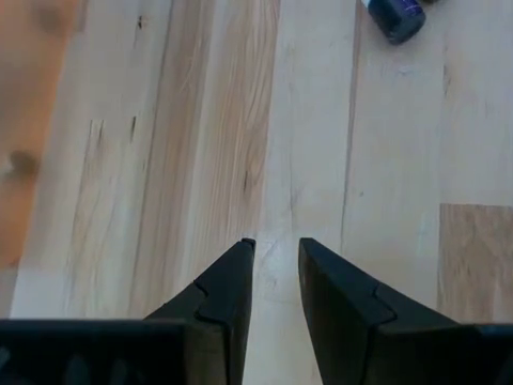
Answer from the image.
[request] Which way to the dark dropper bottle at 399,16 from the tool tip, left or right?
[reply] Right.
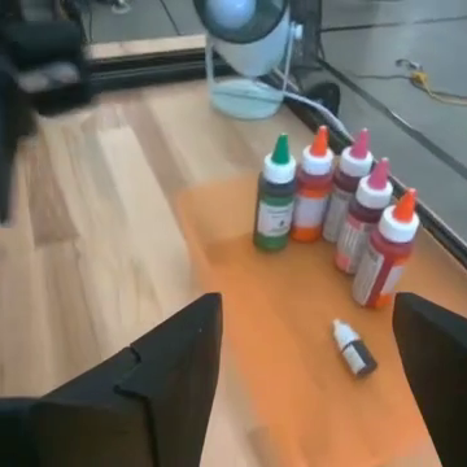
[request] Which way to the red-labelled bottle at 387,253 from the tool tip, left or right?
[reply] Right.
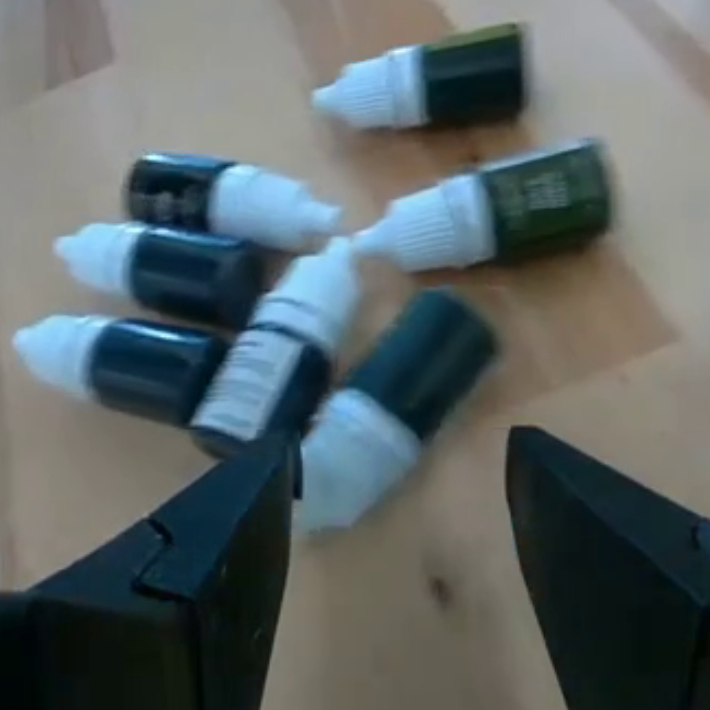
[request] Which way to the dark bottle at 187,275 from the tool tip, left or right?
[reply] Left.
